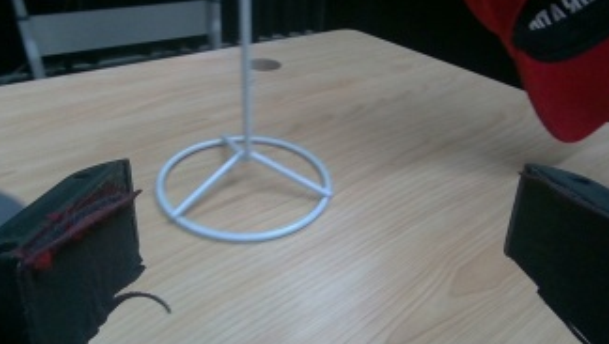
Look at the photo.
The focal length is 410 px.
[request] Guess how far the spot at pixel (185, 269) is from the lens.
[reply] 0.250 m
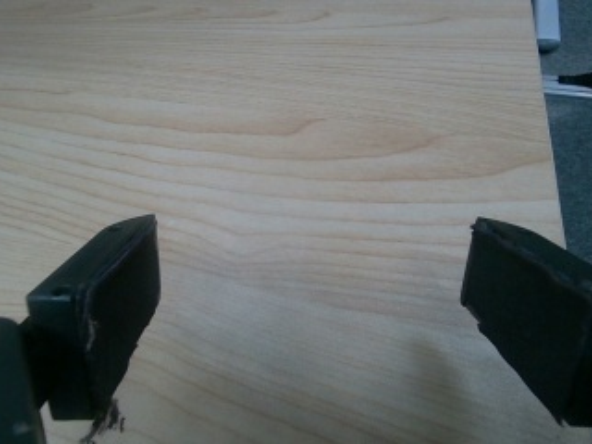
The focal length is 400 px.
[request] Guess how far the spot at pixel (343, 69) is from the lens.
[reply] 0.201 m
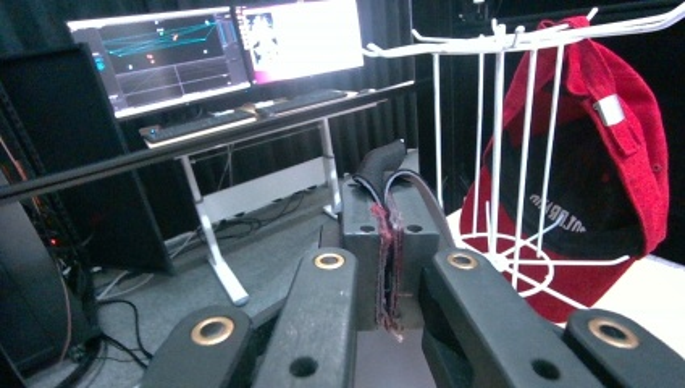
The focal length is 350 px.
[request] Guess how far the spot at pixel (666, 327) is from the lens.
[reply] 0.477 m
